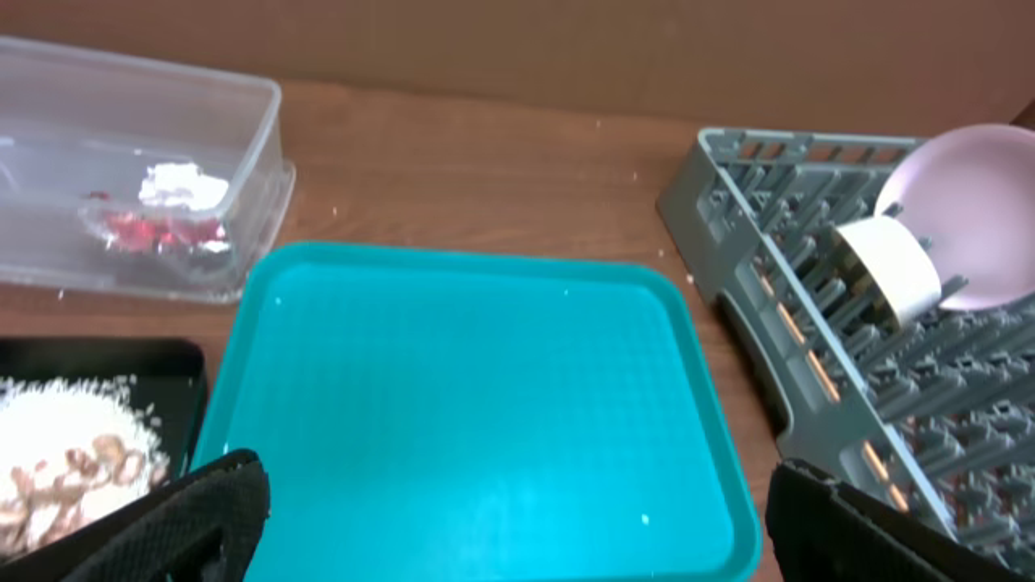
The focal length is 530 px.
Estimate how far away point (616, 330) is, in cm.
51.0
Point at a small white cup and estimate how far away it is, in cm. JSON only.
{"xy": [882, 243], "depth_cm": 49.3}
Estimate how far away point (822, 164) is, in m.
0.657
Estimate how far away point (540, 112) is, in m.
0.729
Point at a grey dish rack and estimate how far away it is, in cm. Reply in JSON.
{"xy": [899, 401], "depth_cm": 43.0}
